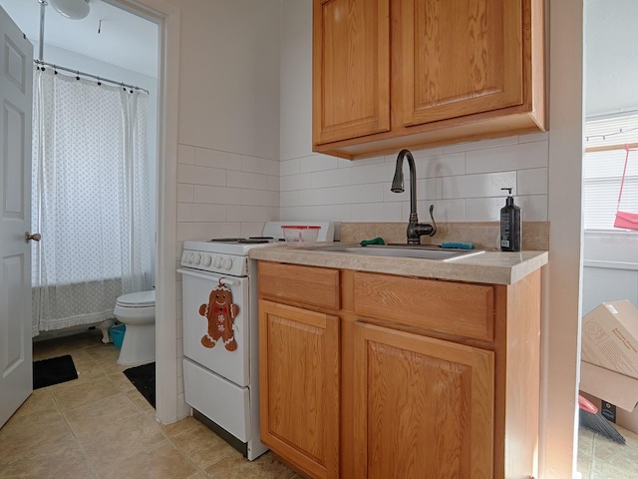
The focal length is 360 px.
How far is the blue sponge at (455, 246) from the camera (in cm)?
147.8
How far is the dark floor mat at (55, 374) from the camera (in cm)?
242.6
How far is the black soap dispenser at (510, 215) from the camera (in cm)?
130.2
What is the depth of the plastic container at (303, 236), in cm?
172.8
